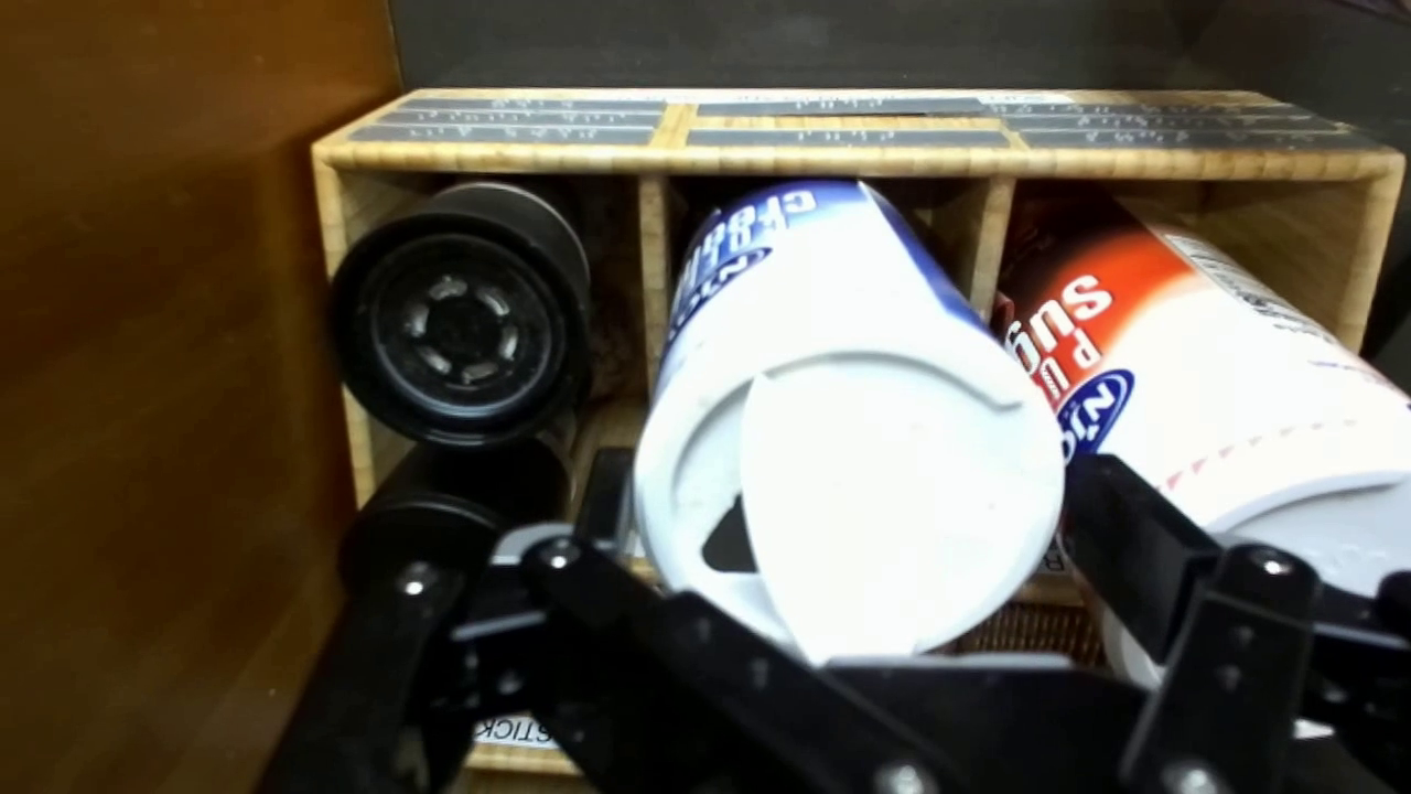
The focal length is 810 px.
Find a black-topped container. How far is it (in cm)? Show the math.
Pixel: (463, 279)
Edge pixels: (332, 313), (588, 313)
Size in the image = 588 - 332 = 256 px
Physical size ≈ 5.7 cm
Distance = focal length · physical size / size in the image = 810 · 5.7 / 256 = 18.0 cm
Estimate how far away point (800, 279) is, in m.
0.16
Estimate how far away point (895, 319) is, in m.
0.14
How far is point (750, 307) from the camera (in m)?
0.15
